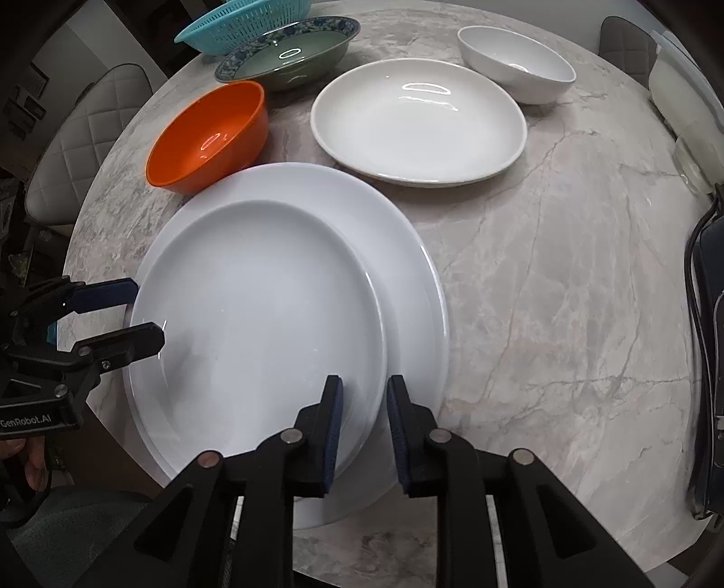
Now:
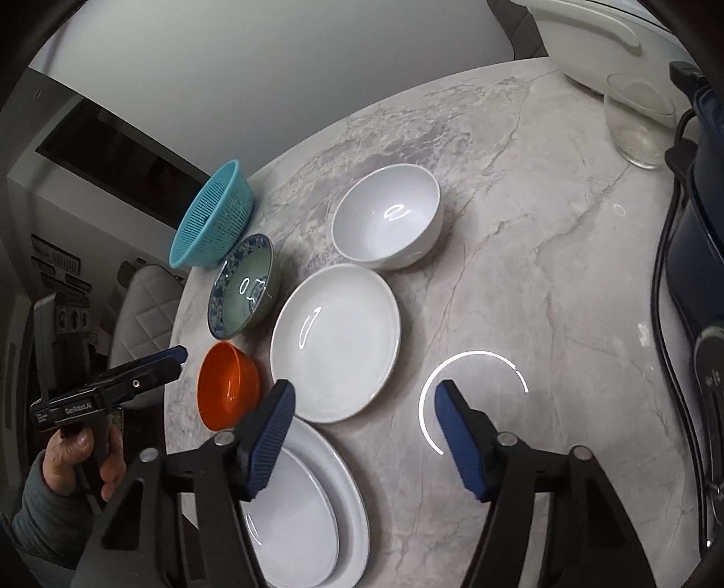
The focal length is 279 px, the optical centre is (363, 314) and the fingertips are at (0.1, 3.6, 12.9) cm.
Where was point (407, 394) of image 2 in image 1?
[504, 202]
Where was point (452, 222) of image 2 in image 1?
[554, 105]
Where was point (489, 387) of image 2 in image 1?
[587, 234]
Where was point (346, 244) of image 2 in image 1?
[475, 45]
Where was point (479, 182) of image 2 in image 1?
[577, 99]
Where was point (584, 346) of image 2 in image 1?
[649, 250]
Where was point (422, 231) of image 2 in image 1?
[553, 80]
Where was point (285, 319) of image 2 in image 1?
[353, 77]
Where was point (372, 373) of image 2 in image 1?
[466, 163]
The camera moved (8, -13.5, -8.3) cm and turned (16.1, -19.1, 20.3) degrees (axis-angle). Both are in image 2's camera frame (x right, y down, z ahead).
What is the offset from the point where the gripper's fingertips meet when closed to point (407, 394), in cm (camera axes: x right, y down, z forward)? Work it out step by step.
In image 1: (504, 202)
Lens distortion: too large to triangulate
Estimated depth ≈ 22.2 cm
Right of the camera ≈ 3.6 cm
Down from the camera ≈ 6.6 cm
From the fingertips = (right, down, depth) − fingertips = (3.6, 6.6, 22.2) − (0.1, 3.6, 12.9) = (3.5, 3.0, 9.3) cm
Between the fingers? no
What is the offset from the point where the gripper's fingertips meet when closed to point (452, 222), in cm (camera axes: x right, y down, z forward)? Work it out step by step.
In image 1: (554, 105)
Lens distortion: too large to triangulate
Estimated depth ≈ 25.0 cm
Right of the camera ≈ 8.6 cm
Down from the camera ≈ -8.9 cm
From the fingertips = (right, down, depth) − fingertips = (8.6, -8.9, 25.0) − (0.1, 3.6, 12.9) = (8.5, -12.5, 12.1) cm
Between the fingers? no
